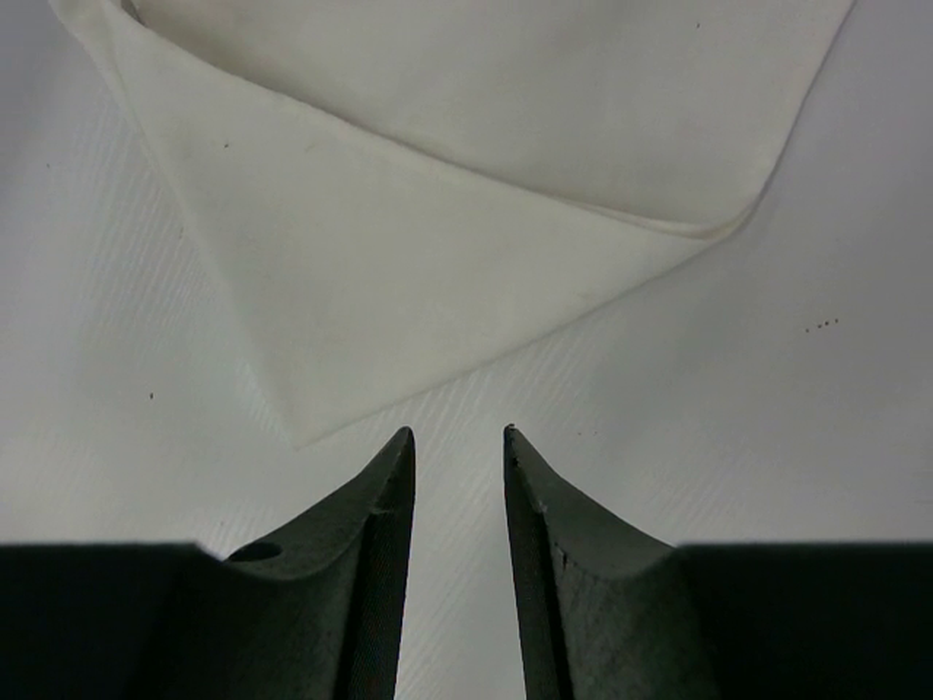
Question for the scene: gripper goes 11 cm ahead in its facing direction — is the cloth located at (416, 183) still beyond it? yes
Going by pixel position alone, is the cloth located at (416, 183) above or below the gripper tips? The cloth located at (416, 183) appears above the gripper tips in the camera image.
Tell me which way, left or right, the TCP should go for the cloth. Looks like left.
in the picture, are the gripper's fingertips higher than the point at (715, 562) Yes.
